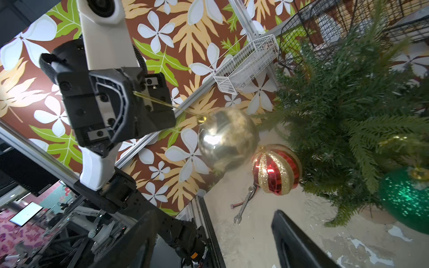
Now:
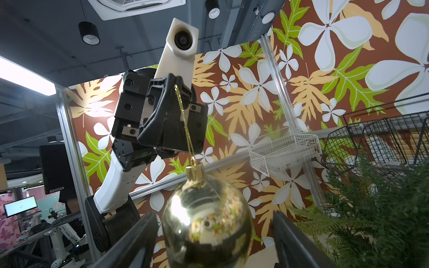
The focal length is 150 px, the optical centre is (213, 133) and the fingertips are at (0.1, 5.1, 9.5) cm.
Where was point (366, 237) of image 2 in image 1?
[308, 114]
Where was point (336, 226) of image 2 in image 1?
[286, 115]
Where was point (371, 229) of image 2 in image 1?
[310, 107]
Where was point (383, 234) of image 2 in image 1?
[316, 108]
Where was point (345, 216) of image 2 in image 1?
[294, 104]
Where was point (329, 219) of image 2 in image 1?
[282, 112]
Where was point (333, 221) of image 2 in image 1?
[282, 113]
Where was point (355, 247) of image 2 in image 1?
[301, 124]
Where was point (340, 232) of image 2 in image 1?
[291, 118]
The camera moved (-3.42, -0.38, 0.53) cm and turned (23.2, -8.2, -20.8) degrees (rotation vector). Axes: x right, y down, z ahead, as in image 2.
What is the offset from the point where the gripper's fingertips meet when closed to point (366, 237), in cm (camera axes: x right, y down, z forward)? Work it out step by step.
Match in image 1: (308, 114)
Lens distortion: small
With the camera's turn undone = (308, 114) rotated by (-23.2, 8.2, 20.8) degrees = (340, 224)
Disparity in x = 340 - 366 = -26 px
Pixels from centre = 340 - 213 = 127 px
Depth = (focal length · move right - pixels from centre · move ahead) / disparity = (150 · (-3.42) - 127 · 0.53) / (-26) = (-513 - 67.31) / (-26) = -580.31 / (-26) = 22.3 cm
Right of the camera ≈ 22.7 cm
Down from the camera ≈ 14.5 cm
Offset = (right, down, depth) - fingertips = (22.7, 14.5, 22.3) - (0.1, 5.1, 9.5) = (22.6, 9.4, 12.8) cm
If I closed now, would that point be between the fingertips? no
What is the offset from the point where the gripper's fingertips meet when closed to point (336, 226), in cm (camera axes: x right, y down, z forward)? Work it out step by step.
Match in image 1: (286, 115)
Lens distortion: small
With the camera's turn undone = (286, 115) rotated by (-23.2, 8.2, 20.8) degrees = (311, 214)
Disparity in x = 311 - 336 = -25 px
Pixels from centre = 311 - 213 = 98 px
Depth = (focal length · move right - pixels from centre · move ahead) / disparity = (150 · (-3.42) - 98 · 0.53) / (-25) = (-513 - 51.94) / (-25) = -564.94 / (-25) = 22.6 cm
Right of the camera ≈ 18.5 cm
Down from the camera ≈ 13.1 cm
Offset = (right, down, depth) - fingertips = (18.5, 13.1, 22.6) - (0.1, 5.1, 9.5) = (18.4, 8.0, 13.1) cm
If I closed now, would that point be between the fingertips? no
